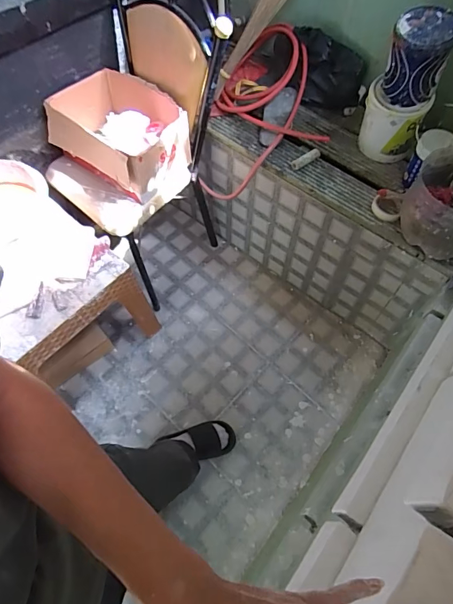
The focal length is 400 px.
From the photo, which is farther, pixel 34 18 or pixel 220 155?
pixel 220 155

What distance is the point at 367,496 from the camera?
57.4 centimetres

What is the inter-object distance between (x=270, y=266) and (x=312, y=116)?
1.894 ft

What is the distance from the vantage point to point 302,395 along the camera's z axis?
1419mm

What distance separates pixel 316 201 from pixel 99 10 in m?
0.773

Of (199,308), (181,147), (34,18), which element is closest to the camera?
(34,18)

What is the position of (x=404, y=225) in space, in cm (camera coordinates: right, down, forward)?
(47.6, -20.4, 104.3)

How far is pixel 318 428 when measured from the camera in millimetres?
1374

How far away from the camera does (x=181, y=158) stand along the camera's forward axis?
1229 millimetres

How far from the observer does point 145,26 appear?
3.530 ft

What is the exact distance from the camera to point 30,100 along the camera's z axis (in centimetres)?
111.4

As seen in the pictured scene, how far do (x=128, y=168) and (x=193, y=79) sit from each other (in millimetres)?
296

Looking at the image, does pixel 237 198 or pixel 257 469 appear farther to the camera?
pixel 237 198

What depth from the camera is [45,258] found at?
1.149 metres

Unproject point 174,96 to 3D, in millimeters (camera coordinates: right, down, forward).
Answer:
(-144, -586, 1148)

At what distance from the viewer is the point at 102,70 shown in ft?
3.908

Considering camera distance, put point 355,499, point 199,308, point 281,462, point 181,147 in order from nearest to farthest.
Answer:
point 355,499 < point 181,147 < point 281,462 < point 199,308

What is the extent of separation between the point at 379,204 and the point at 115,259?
2.548ft

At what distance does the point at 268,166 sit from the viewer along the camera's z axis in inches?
49.00

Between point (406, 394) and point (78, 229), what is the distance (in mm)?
966

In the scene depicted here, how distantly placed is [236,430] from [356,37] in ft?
4.274

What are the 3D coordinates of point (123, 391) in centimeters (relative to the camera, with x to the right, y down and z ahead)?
(-36.3, 31.8, 144.2)

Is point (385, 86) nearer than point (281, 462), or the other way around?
point (385, 86)
